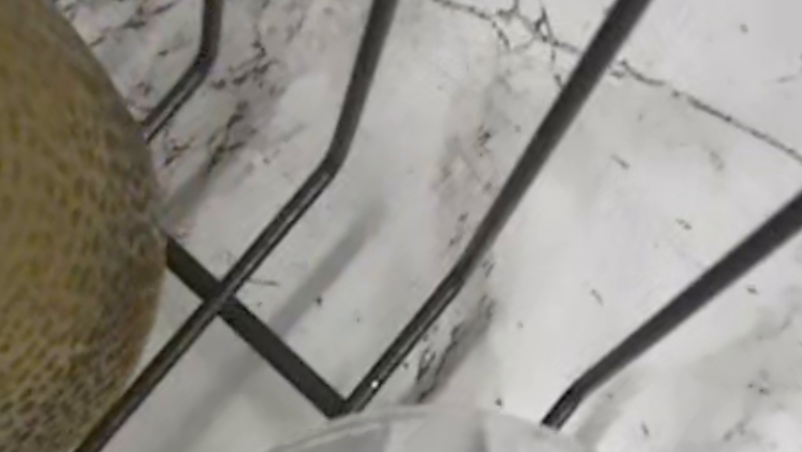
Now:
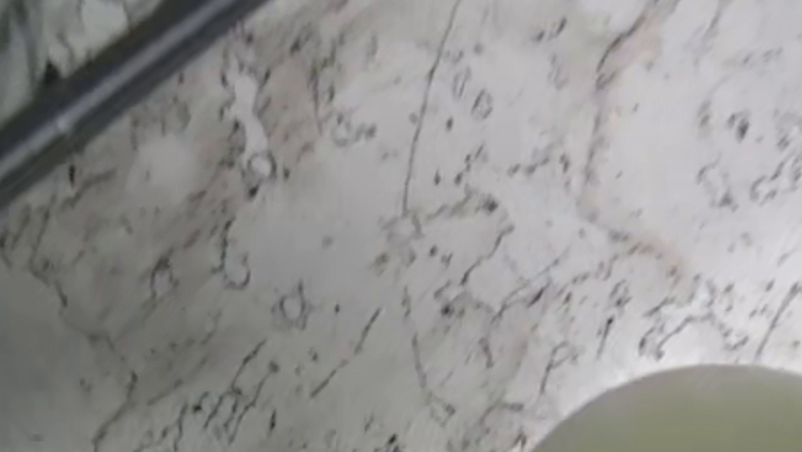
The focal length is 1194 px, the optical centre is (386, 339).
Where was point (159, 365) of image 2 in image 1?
out of view
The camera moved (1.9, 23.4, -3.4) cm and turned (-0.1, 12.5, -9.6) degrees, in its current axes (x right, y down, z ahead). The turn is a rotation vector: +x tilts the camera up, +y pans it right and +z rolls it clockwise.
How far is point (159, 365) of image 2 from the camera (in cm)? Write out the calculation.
Same point in image 1: out of view, so can't triangulate
Estimated depth: about 21.7 cm
